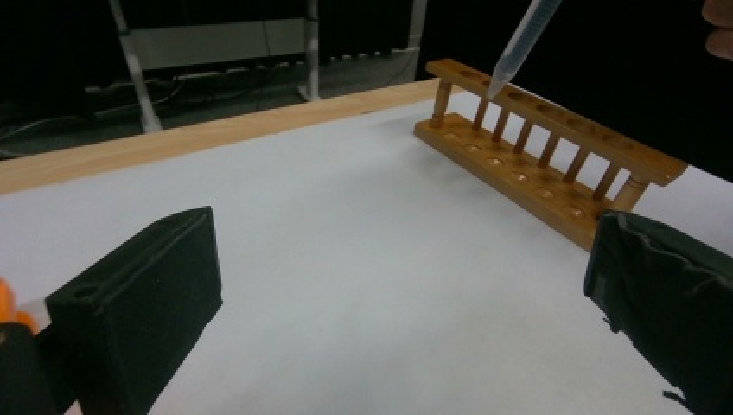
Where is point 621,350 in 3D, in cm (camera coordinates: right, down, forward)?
(16.6, 9.3, 24.3)

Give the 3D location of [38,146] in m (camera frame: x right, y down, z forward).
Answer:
(-1.252, -0.238, 1.422)

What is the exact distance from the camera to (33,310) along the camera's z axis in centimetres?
22.8

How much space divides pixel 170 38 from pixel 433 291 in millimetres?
1612

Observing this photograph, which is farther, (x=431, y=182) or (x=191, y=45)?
(x=191, y=45)

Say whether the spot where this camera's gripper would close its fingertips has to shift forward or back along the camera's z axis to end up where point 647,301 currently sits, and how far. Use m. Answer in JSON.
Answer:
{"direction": "back", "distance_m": 0.042}

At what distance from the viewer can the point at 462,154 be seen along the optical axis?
0.393m

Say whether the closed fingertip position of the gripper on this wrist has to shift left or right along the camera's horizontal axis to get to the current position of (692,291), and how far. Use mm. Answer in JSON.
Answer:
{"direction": "right", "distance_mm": 46}

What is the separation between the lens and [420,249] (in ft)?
0.979

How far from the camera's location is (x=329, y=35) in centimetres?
224.6

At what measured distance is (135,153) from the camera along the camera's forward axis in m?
0.402

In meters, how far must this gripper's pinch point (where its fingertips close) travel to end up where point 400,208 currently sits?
0.225

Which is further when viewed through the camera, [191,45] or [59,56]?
[191,45]

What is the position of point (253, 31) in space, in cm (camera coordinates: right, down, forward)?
(-48.8, -76.0, 160.9)

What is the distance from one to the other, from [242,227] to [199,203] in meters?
0.051

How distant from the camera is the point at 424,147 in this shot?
422 millimetres

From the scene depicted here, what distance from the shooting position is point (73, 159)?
1.255 ft

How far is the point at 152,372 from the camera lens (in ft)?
0.217

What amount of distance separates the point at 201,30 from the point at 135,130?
502 millimetres

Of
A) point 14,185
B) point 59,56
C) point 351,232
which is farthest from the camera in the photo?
point 59,56

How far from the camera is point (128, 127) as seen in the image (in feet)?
5.213

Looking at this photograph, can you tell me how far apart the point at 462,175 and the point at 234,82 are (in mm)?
1925

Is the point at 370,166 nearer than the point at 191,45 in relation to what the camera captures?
Yes

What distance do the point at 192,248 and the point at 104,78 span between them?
6.957 feet

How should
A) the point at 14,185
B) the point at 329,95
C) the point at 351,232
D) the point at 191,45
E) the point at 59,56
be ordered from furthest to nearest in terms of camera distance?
the point at 329,95, the point at 191,45, the point at 59,56, the point at 14,185, the point at 351,232

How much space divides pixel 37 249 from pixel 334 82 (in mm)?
2034

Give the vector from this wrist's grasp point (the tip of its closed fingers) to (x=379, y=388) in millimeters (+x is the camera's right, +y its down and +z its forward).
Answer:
(-2, 94, 97)
